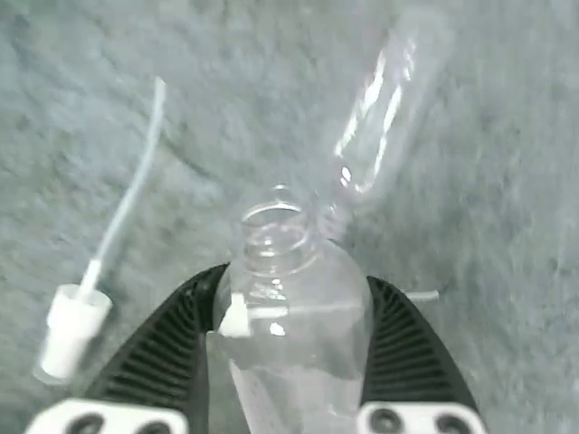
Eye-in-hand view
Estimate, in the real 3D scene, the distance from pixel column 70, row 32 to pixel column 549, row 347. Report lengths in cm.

31.0

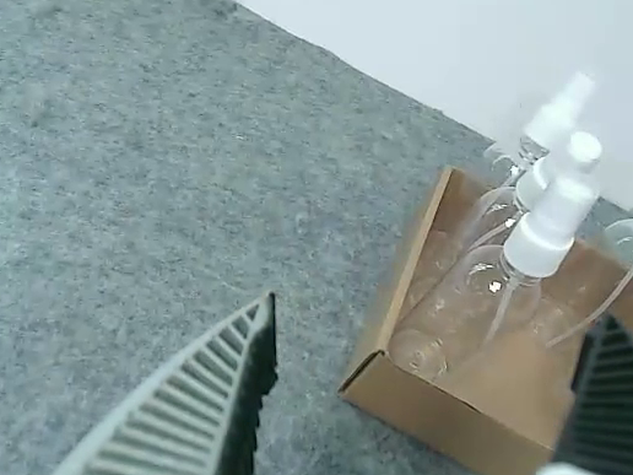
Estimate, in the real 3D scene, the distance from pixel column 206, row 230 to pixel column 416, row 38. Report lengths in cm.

31.1

